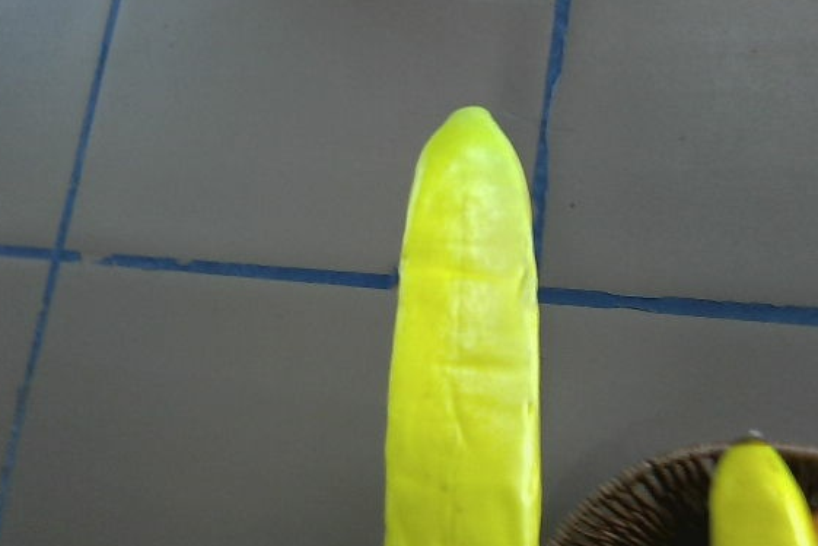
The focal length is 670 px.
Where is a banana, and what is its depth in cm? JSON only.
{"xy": [464, 428], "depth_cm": 12.2}
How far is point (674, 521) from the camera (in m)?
0.345
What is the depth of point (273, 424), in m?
0.460
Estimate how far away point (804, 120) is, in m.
0.382
